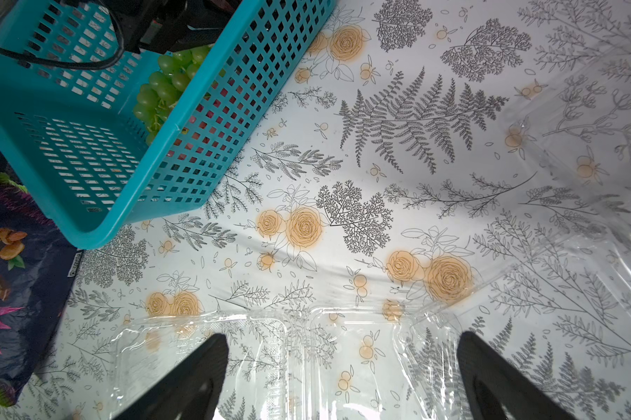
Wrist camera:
Is the teal basket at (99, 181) within a radius of 500 millimeters around the gripper fingertips? Return a boolean. -> true
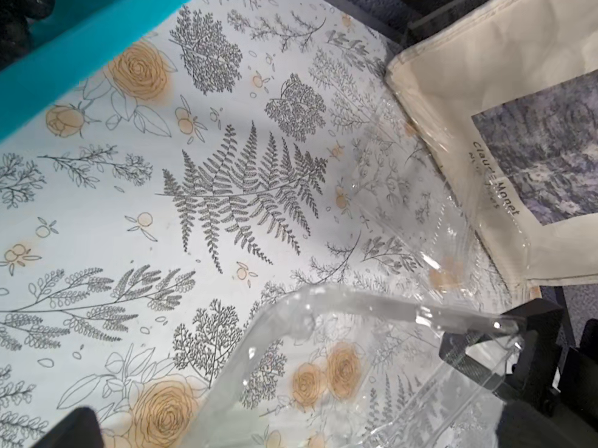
Is the beige tote bag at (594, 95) within a radius of 300 millimeters around the gripper fingertips? Return a boolean. -> false
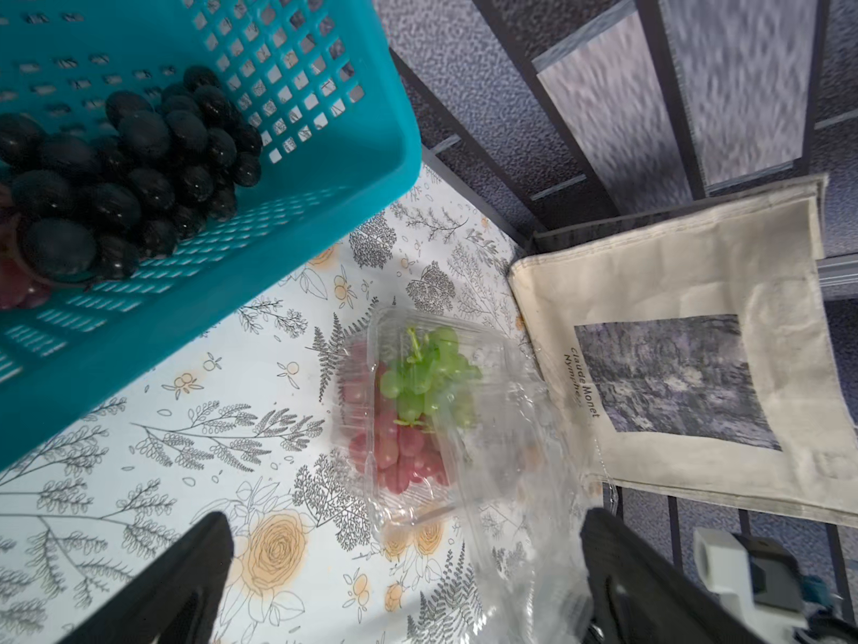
Is the teal basket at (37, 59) within a radius of 510 millimeters around the gripper fingertips? Return a boolean. -> true
